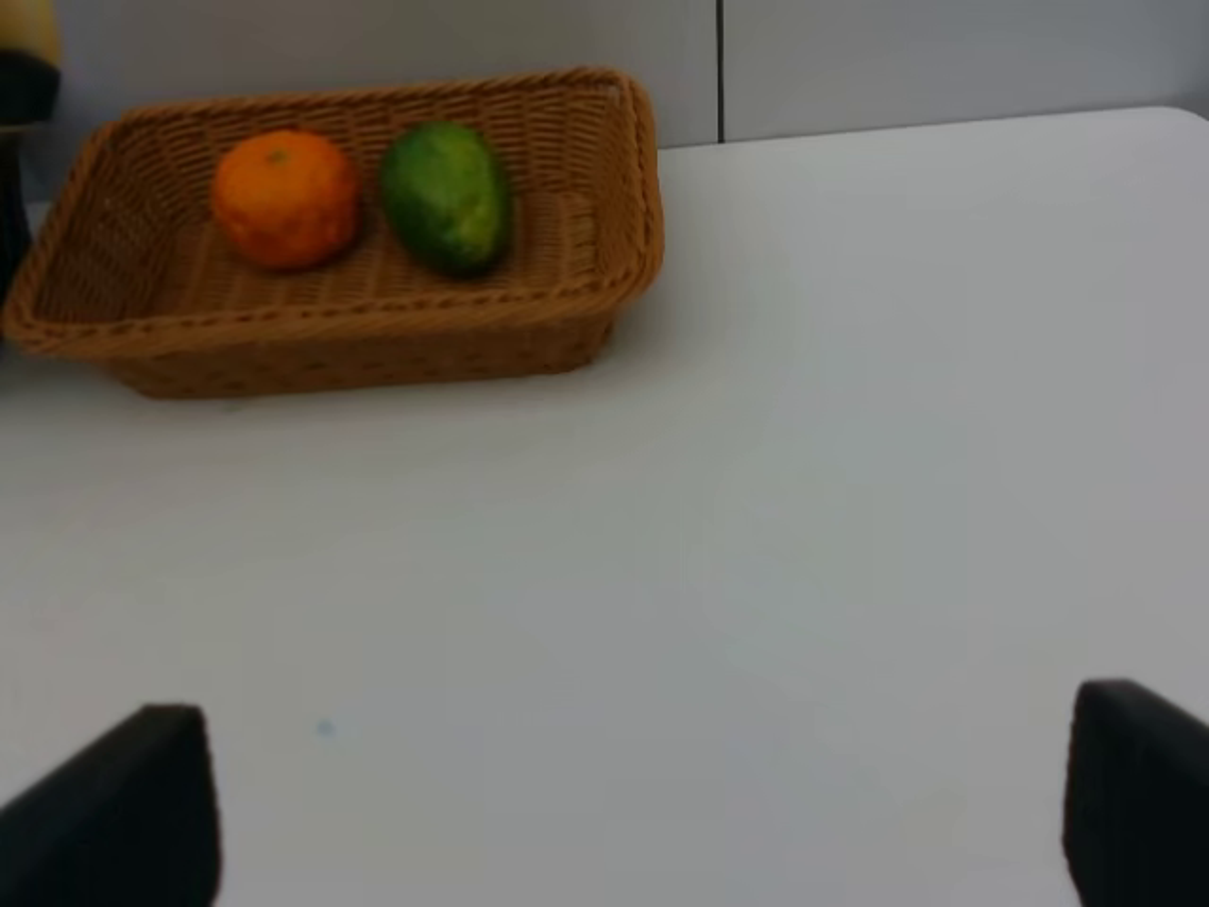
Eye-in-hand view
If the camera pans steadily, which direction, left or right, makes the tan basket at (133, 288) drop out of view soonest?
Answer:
right
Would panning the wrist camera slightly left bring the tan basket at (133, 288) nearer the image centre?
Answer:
yes
